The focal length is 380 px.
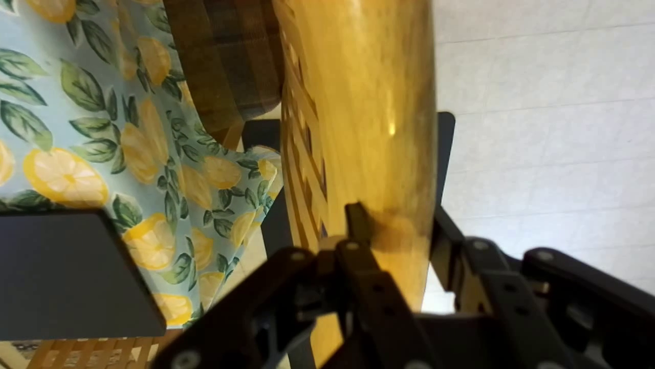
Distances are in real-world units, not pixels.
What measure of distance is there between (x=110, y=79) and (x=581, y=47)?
119.1 centimetres

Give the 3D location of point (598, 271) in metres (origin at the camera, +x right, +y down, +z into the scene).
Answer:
(0.080, 0.026, 0.111)

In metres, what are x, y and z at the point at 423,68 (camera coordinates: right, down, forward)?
(0.032, -0.039, 0.125)

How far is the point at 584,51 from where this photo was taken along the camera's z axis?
1067 millimetres

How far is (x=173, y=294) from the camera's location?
0.498 meters

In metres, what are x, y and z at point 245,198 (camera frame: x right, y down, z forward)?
(-0.152, 0.025, 0.682)

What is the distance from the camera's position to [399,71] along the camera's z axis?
0.123 meters

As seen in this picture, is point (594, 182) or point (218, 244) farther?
point (594, 182)

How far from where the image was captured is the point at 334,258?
0.412 ft

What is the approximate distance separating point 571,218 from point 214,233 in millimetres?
1409

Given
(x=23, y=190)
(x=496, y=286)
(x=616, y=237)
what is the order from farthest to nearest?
(x=616, y=237), (x=23, y=190), (x=496, y=286)

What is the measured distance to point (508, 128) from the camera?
1219mm

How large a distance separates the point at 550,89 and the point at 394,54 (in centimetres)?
123.0

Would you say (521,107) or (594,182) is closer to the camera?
(521,107)

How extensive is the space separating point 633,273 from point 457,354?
211.8 cm

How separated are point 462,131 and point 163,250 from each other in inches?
40.55

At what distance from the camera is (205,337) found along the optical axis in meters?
0.085

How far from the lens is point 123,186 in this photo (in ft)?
1.275

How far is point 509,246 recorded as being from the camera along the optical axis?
1.566 metres

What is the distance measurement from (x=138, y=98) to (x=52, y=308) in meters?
0.297

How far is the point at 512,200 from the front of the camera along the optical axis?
140.2 centimetres

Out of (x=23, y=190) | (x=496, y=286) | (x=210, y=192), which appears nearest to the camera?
(x=496, y=286)

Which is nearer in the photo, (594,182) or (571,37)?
(571,37)
